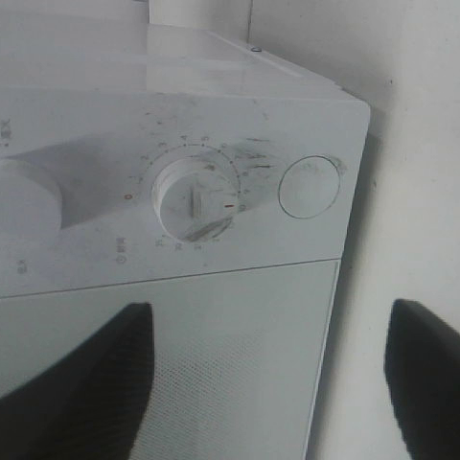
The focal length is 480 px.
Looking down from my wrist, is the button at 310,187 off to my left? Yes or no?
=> no
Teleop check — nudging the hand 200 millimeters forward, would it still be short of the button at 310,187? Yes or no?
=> no
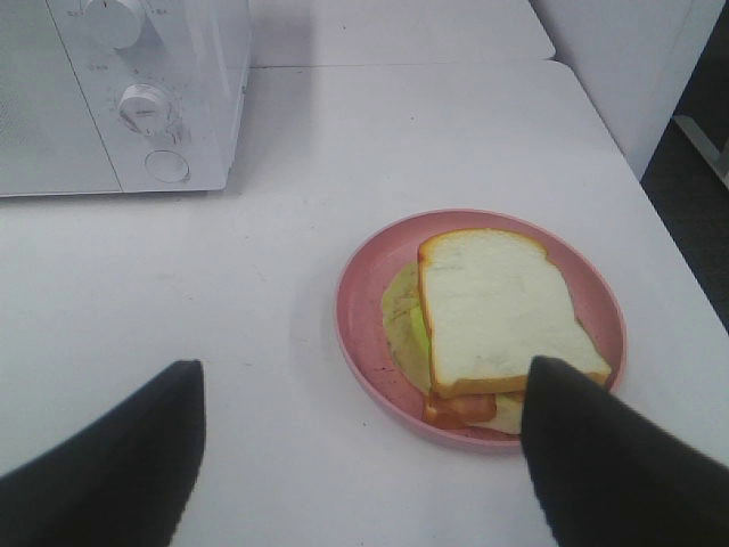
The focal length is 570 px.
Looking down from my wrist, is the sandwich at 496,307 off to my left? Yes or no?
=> no
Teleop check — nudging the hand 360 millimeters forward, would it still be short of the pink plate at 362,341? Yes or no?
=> no
